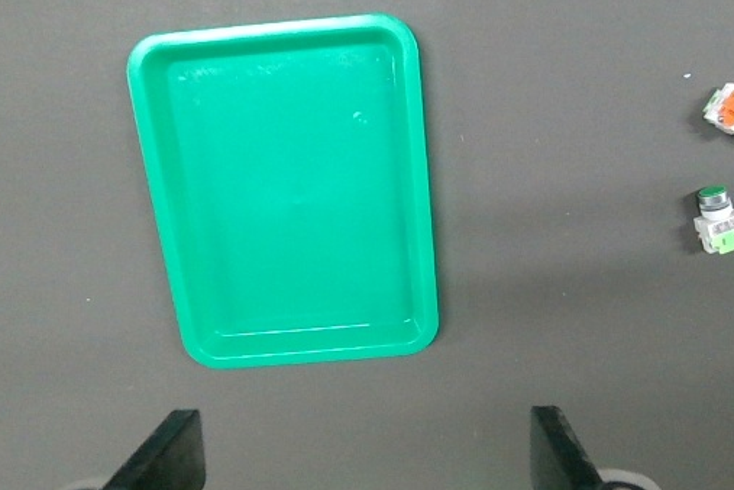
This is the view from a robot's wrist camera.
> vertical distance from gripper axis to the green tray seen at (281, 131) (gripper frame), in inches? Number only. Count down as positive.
-5
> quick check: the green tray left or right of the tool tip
left
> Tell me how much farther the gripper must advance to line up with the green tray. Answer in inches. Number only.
15
